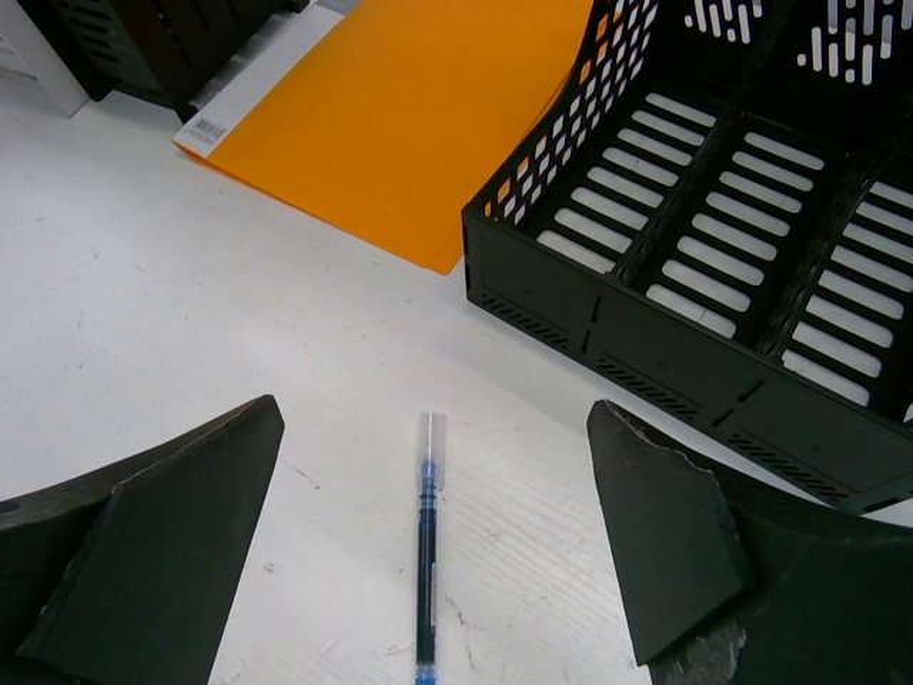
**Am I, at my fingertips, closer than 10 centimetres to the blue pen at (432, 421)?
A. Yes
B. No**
B

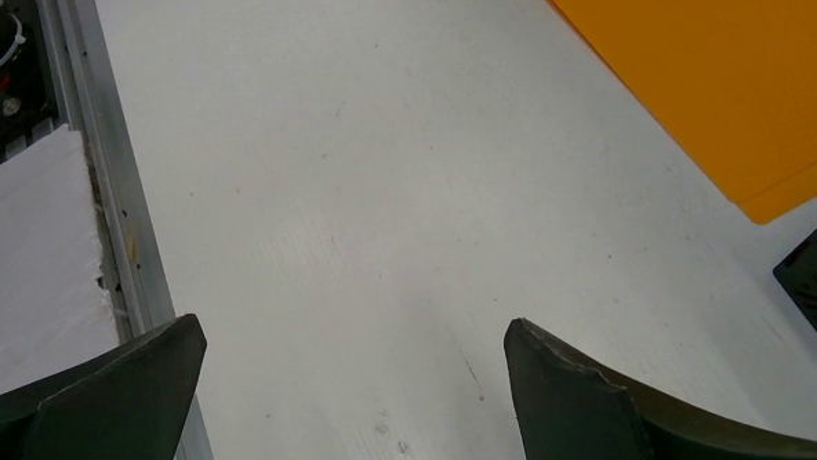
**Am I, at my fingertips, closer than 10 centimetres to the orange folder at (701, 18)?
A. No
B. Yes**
A

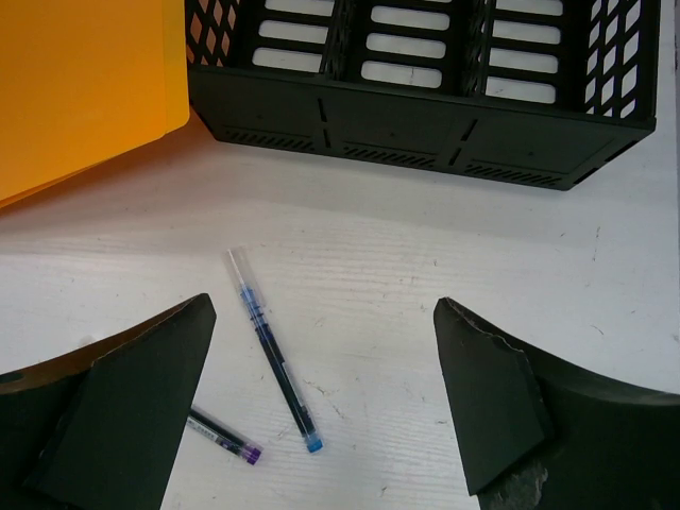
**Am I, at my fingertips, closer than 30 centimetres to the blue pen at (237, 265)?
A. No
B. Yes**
B

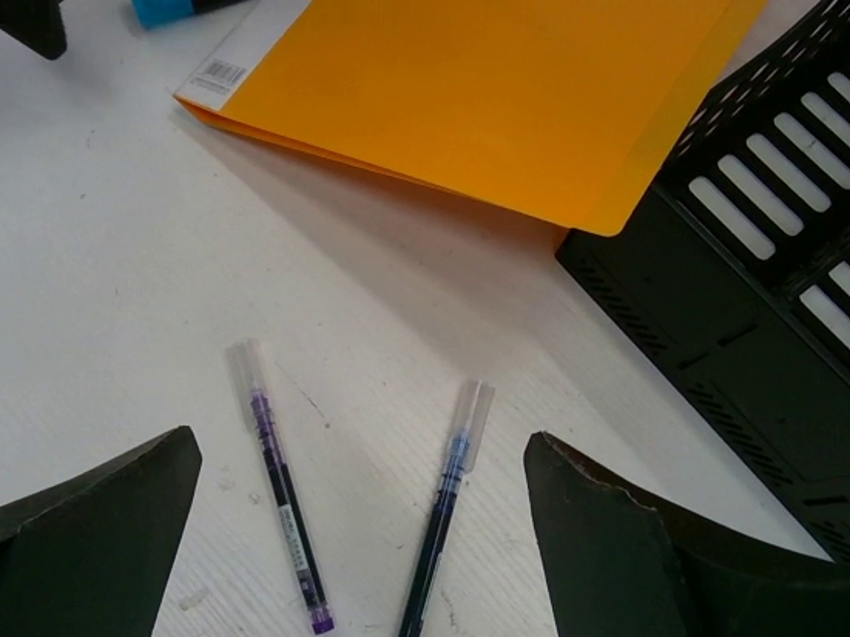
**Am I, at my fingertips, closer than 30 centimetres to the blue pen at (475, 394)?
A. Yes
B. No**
A

